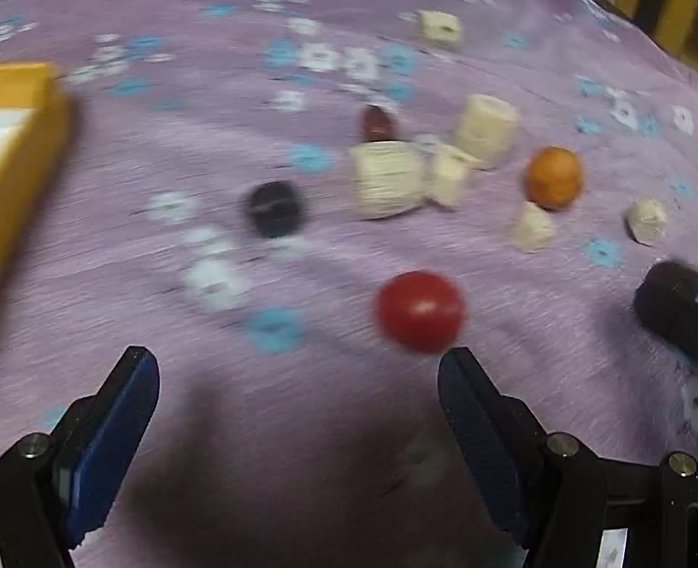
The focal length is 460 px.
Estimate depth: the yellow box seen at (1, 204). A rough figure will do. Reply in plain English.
The camera is separated from the yellow box seen at (1, 204) by 150mm.
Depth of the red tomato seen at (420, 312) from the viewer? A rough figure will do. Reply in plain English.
As far as I can tell, the red tomato seen at (420, 312) is 149mm from the camera.
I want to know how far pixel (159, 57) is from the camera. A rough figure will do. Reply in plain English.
The estimated depth of pixel (159, 57) from the camera is 272mm.
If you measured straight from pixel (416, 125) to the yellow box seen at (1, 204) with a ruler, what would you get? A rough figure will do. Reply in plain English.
The segment joining pixel (416, 125) and the yellow box seen at (1, 204) has a length of 216mm.
